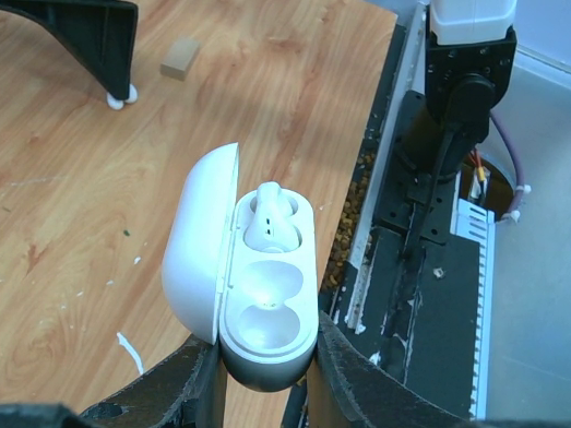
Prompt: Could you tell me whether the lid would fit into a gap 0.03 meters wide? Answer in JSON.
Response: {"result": true}

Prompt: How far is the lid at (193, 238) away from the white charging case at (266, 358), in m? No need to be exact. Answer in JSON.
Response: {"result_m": 0.03}

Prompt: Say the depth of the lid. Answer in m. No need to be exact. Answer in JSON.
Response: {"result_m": 0.11}

